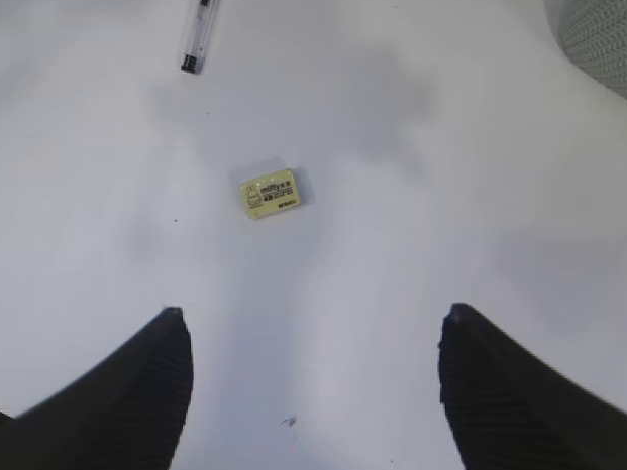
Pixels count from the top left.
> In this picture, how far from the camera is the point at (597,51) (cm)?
Measured from the camera, the point at (597,51) is 26 centimeters away.
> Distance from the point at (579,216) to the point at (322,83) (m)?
The distance of the point at (322,83) from the point at (579,216) is about 0.18 meters.
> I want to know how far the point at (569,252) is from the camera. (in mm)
The point at (569,252) has a depth from the camera of 302 millimeters.
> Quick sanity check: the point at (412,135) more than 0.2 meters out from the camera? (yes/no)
yes
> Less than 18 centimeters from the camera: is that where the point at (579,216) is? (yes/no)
no
